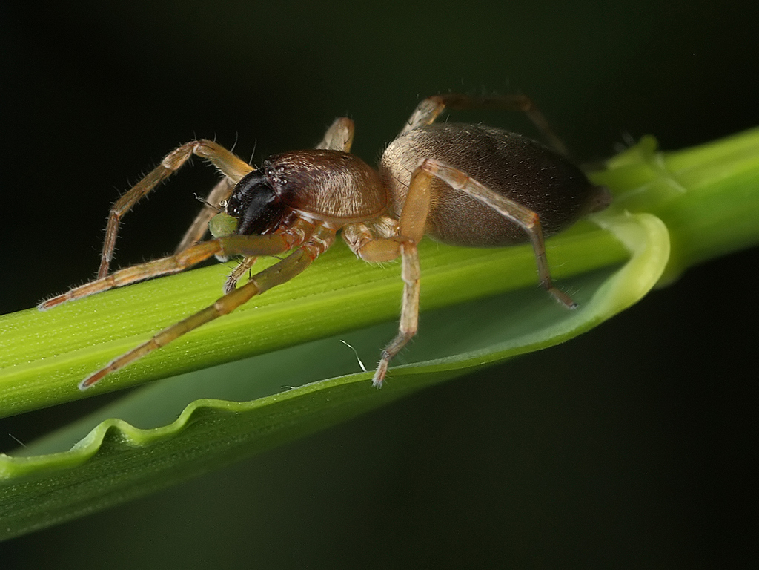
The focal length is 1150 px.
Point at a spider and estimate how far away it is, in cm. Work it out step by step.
Location: (362, 208)
Edges: (38, 308), (576, 166)
Span in pixels = sqrt((576 - 38)^2 + (308 - 166)^2) = 556 px
True span ≈ 1.1 cm
Depth = focal length * true span / span in pixels = 1150 * 1.1 / 556 = 2.3 cm
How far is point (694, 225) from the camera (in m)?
0.023
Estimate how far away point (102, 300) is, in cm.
2.0
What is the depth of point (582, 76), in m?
0.028
